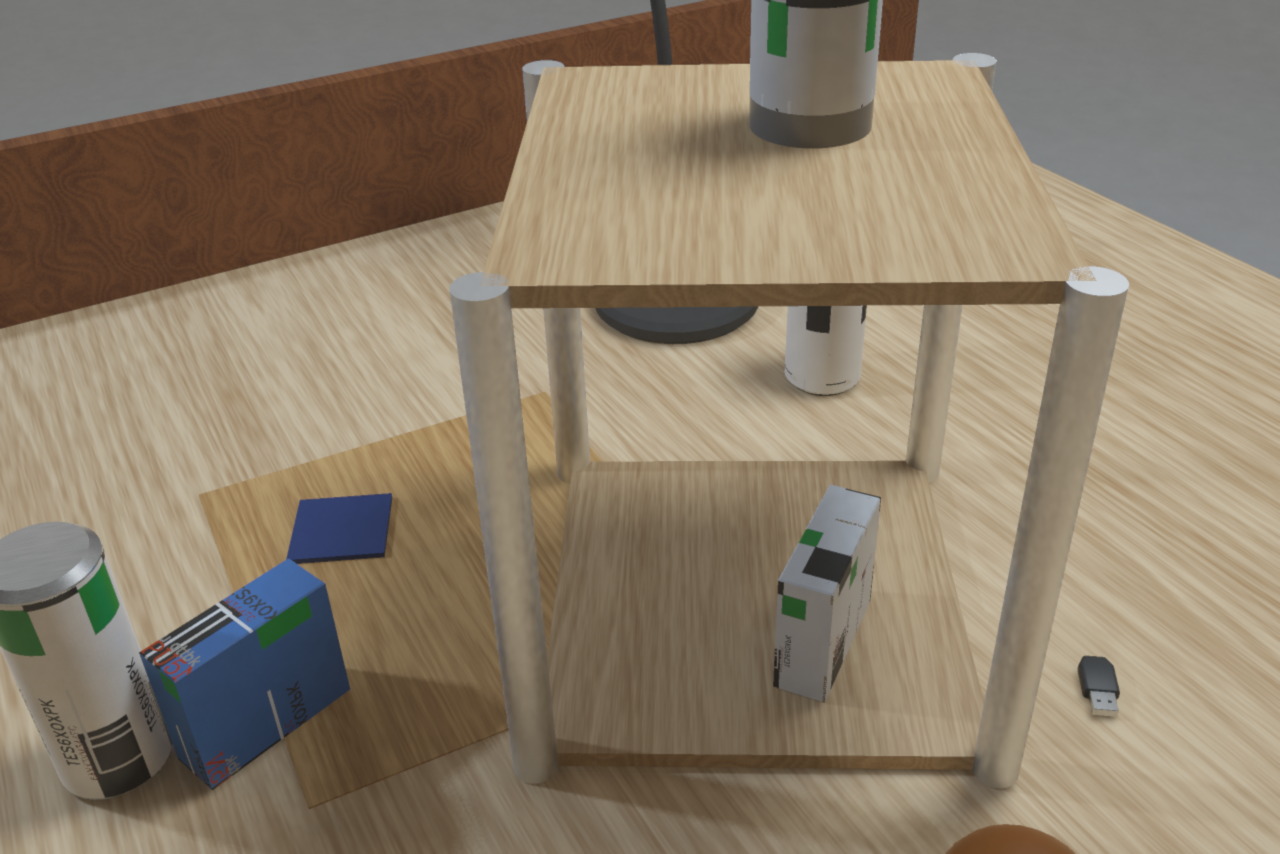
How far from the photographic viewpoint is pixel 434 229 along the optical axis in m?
1.084

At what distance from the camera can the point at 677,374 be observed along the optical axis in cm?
88.1

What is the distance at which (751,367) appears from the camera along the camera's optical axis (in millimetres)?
886

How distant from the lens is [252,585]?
1.960 ft

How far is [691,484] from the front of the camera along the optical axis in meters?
0.759

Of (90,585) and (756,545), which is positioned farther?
(756,545)

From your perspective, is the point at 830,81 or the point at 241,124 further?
the point at 241,124

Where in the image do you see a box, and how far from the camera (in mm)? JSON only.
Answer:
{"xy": [825, 592], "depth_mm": 572}

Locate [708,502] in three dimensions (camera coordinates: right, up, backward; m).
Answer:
(0.041, -0.045, -0.744)

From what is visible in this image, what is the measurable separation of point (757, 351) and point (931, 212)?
0.421m

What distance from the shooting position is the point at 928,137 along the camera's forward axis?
0.546 metres

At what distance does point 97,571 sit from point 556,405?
0.958 ft

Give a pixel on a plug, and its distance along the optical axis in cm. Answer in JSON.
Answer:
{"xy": [1099, 685], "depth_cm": 62.0}

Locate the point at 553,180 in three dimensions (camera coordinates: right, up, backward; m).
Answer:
(-0.036, 0.104, -0.520)

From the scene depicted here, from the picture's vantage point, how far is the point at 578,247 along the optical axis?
0.469 meters

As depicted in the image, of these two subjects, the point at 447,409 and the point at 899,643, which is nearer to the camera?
the point at 899,643

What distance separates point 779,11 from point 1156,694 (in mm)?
385

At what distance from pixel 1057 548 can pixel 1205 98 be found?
2.933 m

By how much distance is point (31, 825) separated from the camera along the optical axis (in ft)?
1.899
